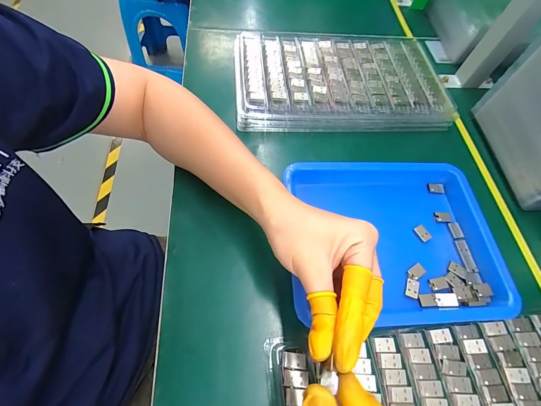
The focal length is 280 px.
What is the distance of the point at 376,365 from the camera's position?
0.242 m

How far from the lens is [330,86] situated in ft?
1.224

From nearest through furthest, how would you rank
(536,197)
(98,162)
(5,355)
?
(5,355) < (536,197) < (98,162)

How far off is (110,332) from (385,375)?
292mm

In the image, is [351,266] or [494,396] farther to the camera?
[494,396]

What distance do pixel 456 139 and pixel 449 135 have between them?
0.038 ft

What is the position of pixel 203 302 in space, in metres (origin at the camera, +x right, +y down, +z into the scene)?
(-0.062, 0.092, 0.255)

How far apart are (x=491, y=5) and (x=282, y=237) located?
2.146ft

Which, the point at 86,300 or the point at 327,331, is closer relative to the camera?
the point at 327,331

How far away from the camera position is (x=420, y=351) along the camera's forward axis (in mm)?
249

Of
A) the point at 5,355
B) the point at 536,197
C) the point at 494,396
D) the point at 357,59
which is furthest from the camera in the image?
the point at 357,59

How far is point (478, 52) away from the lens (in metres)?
0.399

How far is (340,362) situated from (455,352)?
16.5cm

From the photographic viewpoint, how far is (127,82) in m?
0.285

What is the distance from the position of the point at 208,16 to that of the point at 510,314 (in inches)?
23.11

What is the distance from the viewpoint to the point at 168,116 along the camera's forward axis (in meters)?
0.280

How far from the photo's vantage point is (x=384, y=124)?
14.63 inches

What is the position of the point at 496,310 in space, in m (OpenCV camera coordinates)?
(0.209, 0.099, 0.254)

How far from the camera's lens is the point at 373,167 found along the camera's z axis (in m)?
0.321

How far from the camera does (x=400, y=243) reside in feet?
0.975

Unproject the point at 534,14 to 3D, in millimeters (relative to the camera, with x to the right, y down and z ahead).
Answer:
(322, -230, 337)

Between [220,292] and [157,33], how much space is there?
5.608 feet

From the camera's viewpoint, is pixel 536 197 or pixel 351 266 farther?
pixel 536 197
